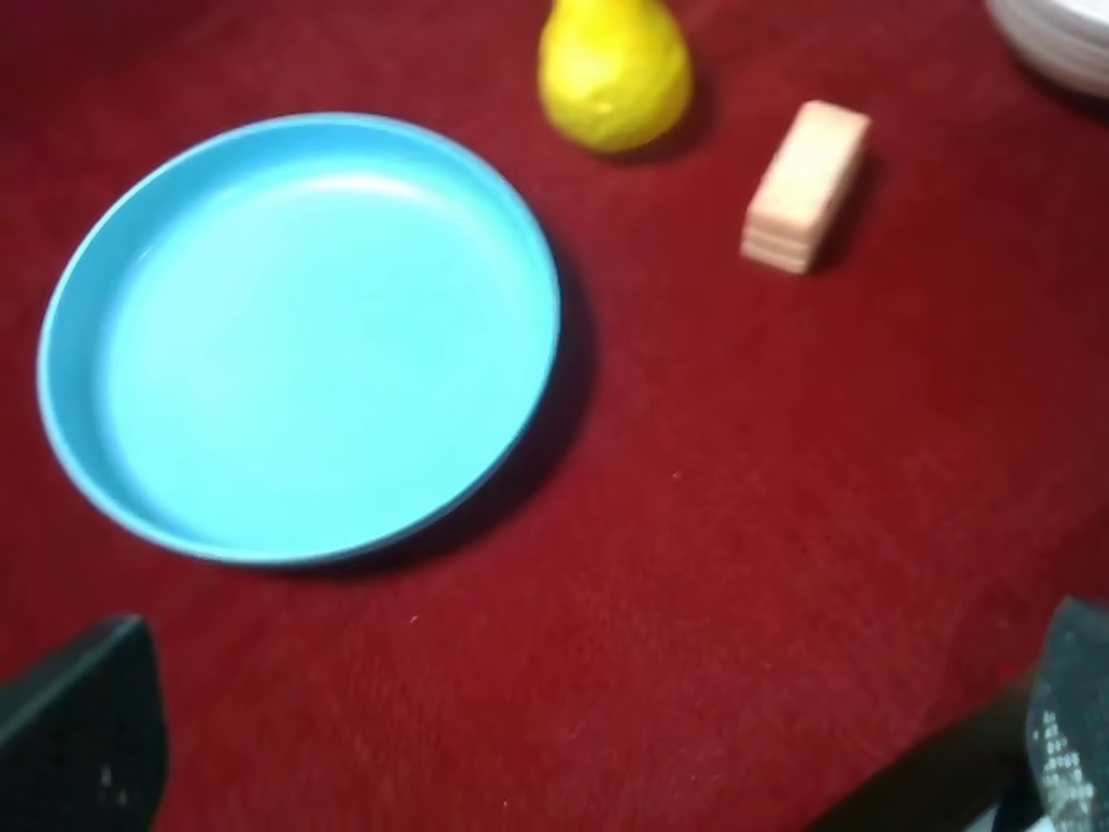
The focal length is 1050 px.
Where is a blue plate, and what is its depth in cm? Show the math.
Position in the image: (295, 331)
Opposite edges: (40, 339), (558, 339)
Size in the image = 558 - 40 = 518 px
Real size ≈ 21.1 cm
Depth = focal length × real size / size in the image = 1050 × 21.1 / 518 = 42.8 cm
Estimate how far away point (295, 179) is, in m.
0.49
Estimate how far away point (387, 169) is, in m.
0.48
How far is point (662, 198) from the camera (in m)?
0.48
